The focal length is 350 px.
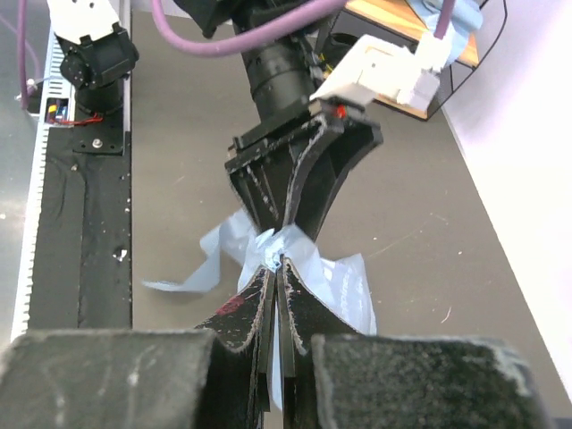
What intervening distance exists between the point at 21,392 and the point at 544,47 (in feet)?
2.914

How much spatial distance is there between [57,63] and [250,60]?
481 mm

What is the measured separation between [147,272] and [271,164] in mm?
306

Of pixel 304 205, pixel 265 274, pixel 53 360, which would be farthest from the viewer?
pixel 304 205

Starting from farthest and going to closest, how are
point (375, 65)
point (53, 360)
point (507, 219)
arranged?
point (507, 219) > point (375, 65) > point (53, 360)

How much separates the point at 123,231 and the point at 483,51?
0.834m

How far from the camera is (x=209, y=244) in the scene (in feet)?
1.719

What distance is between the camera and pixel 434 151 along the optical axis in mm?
784

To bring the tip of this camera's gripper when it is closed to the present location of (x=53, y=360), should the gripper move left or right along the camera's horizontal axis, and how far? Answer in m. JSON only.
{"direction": "left", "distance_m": 0.018}

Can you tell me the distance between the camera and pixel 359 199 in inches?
25.84

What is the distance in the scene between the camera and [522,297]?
26.71 inches

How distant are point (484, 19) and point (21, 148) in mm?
940

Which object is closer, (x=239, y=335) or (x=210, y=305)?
(x=239, y=335)

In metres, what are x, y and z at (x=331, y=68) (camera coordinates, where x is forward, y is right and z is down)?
(0.746, 0.097, -0.319)

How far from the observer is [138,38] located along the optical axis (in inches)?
26.03

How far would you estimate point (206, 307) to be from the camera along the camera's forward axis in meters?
0.488

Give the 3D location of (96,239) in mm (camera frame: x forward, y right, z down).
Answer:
(478, -260, 31)

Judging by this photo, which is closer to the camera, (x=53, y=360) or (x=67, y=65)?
(x=53, y=360)

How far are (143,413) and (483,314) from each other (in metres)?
0.724

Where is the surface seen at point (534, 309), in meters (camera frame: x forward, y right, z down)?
(0.672, 0.484, 0.179)

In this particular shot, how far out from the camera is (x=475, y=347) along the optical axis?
0.033 meters

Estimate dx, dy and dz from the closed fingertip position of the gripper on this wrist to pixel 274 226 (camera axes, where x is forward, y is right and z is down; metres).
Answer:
(0.125, -0.005, -0.013)

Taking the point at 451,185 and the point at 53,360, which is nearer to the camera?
the point at 53,360

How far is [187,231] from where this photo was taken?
527 mm

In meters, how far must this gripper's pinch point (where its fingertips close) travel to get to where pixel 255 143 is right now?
0.144

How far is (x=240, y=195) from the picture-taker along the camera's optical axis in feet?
0.925

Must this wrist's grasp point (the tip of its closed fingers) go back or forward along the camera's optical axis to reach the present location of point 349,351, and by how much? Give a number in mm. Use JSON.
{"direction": "back", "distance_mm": 116}
